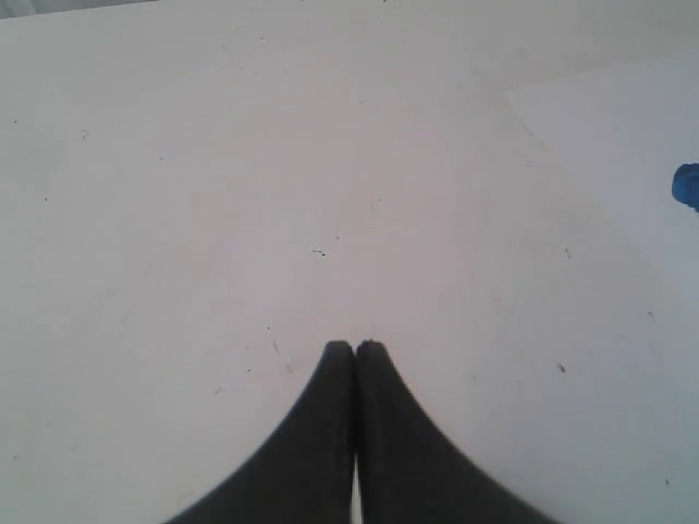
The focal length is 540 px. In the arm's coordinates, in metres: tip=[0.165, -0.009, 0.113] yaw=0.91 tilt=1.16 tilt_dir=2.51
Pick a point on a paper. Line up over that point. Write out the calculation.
Paper: pixel (623, 164)
Spot straight below the gripper: below the picture
Gap right in the picture ≈ 0.157 m
Gap up in the picture ≈ 0.203 m
Picture right, in the arm's axes = (cos(yaw), sin(yaw)) = (cos(0.91), sin(0.91)) = (0.614, 0.790)
Picture up, in the arm's axes = (-sin(yaw), cos(yaw)) = (-0.790, 0.614)
Move = gap right × picture right + gap up × picture up = 0.157 × (0.614, 0.790) + 0.203 × (-0.790, 0.614) = (-0.064, 0.249) m
Target = tip + move = (0.165, -0.009) + (-0.064, 0.249) = (0.101, 0.240) m
Length of the move = √((-0.064)² + 0.249²) = 0.257 m
Lined up already (within 0.02 m)? 0.257 ≥ 0.02, so no
